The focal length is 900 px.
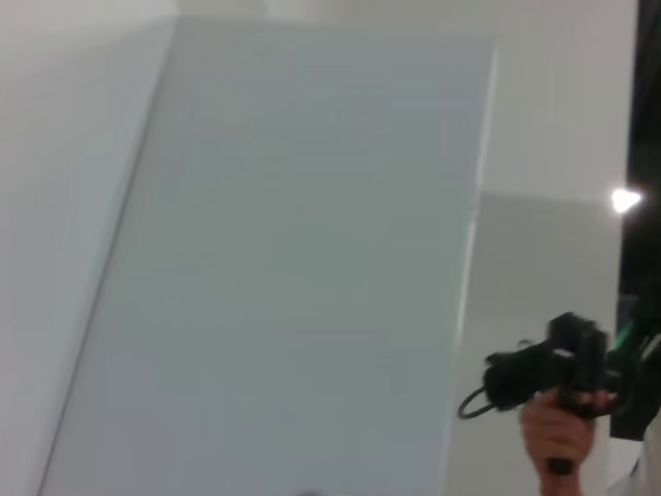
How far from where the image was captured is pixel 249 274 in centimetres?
95.0

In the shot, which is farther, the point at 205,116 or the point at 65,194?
the point at 205,116

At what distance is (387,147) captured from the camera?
1003 mm

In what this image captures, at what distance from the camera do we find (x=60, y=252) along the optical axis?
85.4cm

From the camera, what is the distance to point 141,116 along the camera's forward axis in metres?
1.017

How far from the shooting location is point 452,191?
981 mm

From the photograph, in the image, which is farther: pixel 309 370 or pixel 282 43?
pixel 282 43

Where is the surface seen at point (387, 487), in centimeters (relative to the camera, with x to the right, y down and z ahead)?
(5.4, 22.9, 85.8)

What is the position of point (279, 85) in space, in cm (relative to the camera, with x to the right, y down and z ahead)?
(-5.9, -18.8, 104.4)

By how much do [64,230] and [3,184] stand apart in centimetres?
12.9

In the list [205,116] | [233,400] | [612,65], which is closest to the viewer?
[233,400]

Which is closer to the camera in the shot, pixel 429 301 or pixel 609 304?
pixel 429 301

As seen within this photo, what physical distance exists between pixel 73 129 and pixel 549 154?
146.7cm

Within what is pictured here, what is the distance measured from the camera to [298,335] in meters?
0.921

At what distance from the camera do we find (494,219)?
6.734 ft

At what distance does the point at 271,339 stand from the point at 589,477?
1.113m

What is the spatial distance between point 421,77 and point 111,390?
19.17 inches

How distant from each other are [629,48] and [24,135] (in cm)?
179.7

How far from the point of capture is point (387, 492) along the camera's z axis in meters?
0.856

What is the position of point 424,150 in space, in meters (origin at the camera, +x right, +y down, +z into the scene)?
(0.103, -0.107, 1.000)

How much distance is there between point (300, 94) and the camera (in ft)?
3.403

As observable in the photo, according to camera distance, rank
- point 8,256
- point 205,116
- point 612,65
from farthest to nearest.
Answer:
point 612,65, point 205,116, point 8,256

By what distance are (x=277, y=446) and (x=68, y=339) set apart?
0.236 meters
